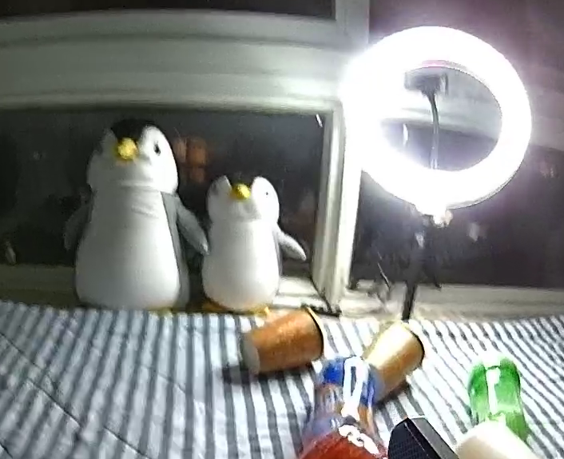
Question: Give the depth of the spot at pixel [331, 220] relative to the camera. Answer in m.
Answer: approx. 0.815m

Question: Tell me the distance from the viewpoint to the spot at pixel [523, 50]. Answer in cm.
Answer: approx. 80.7cm

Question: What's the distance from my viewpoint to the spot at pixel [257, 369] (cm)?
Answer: approx. 55.4cm

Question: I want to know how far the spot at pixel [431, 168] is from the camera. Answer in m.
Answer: approx. 0.713m

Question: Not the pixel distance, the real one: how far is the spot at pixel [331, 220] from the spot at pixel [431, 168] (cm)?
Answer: approx. 19.2cm

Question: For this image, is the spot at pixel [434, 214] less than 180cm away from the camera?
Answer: yes

